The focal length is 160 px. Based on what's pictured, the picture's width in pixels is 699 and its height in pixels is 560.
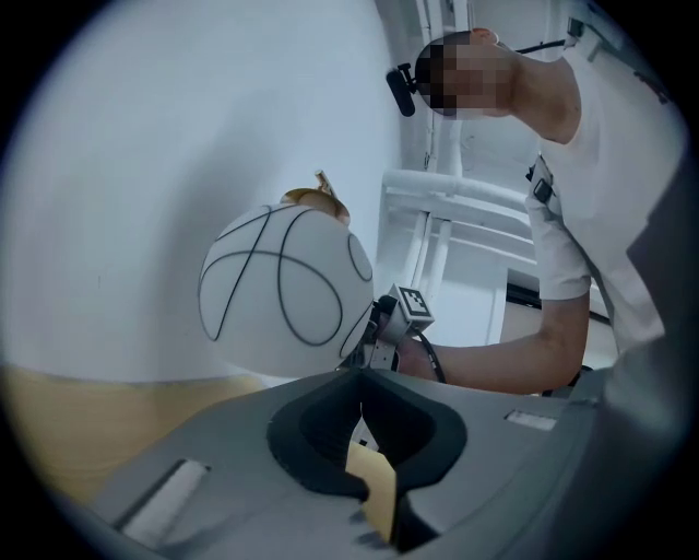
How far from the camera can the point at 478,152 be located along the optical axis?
136.5 centimetres

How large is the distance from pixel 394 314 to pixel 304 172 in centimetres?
48.2

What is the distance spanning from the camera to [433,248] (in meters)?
1.183

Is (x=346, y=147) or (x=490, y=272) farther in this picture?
(x=490, y=272)

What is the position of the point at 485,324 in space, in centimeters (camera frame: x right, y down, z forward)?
(105.6, 34.5, 107.3)

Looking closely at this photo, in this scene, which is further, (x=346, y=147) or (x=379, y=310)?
(x=346, y=147)

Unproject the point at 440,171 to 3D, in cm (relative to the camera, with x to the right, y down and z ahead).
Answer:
(87.3, -107.6, 133.1)

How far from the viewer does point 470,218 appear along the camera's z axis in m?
1.069

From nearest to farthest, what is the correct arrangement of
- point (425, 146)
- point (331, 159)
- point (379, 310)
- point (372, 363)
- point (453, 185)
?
point (372, 363), point (379, 310), point (331, 159), point (453, 185), point (425, 146)

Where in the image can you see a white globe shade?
(287, 290)

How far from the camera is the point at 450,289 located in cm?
122.2

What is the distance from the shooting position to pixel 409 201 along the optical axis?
1.226m

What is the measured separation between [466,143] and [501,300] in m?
1.782

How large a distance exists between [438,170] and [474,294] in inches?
48.25

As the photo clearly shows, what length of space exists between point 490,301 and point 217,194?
167.6 cm

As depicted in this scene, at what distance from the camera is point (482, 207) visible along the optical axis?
1006 mm

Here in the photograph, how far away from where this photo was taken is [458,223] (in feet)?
4.198

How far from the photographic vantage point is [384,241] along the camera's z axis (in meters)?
1.516
